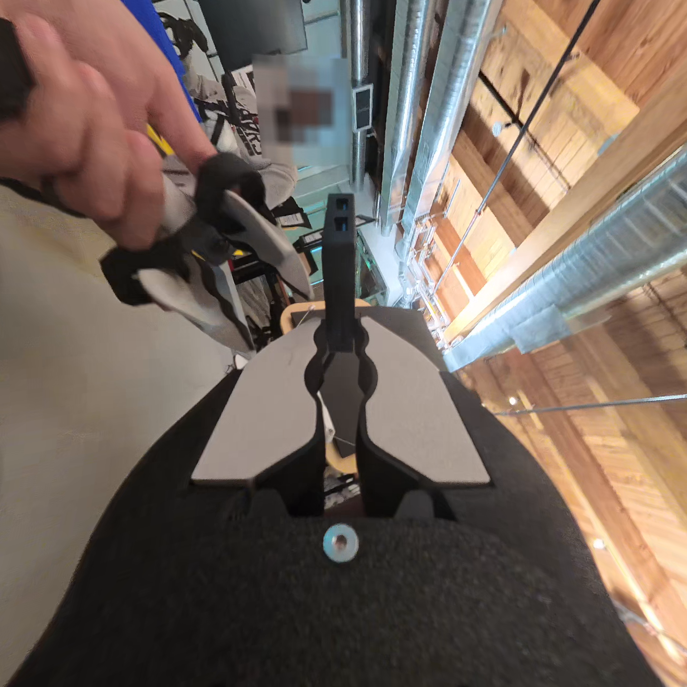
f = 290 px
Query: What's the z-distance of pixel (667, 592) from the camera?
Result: 10.7 ft.
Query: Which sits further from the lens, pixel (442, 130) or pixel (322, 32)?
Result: Pixel (322, 32).
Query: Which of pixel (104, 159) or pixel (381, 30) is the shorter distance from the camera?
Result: Pixel (104, 159).
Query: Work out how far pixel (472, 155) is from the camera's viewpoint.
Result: 11.7 ft.
